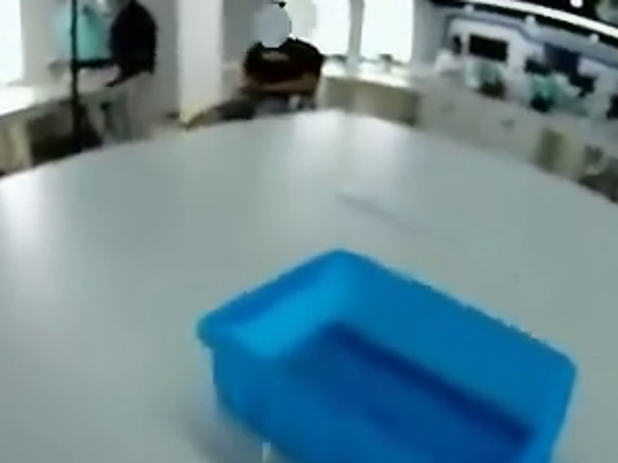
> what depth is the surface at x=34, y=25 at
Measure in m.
3.16 meters
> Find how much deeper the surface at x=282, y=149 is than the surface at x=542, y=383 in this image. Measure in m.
0.54 meters
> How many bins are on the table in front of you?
There is one bin on the table.
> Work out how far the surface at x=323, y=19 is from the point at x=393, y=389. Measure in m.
5.24 meters
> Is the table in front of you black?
No, it's white.
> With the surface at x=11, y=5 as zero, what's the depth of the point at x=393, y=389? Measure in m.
-2.67 meters
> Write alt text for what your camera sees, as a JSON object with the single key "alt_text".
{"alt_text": "A blue plastic bin on a white table, with a person in a dark top seated in the blurry background."}
